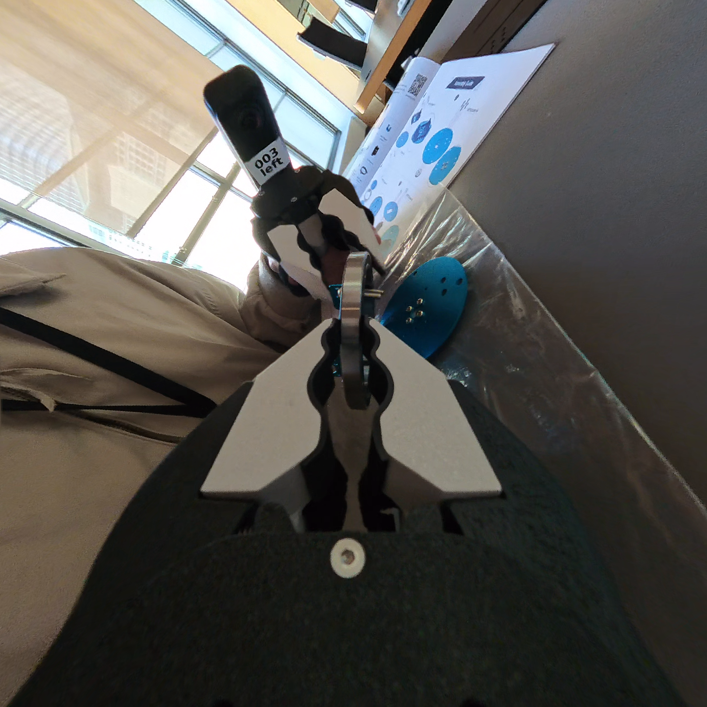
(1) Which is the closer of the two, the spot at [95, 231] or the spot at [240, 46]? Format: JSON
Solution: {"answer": "spot at [95, 231]"}
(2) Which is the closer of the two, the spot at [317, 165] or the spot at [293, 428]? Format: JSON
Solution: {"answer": "spot at [293, 428]"}
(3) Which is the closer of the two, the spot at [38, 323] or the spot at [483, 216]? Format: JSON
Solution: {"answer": "spot at [483, 216]"}
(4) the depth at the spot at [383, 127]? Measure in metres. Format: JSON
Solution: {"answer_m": 0.407}
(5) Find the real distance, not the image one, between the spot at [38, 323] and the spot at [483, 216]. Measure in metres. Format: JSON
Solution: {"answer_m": 0.373}
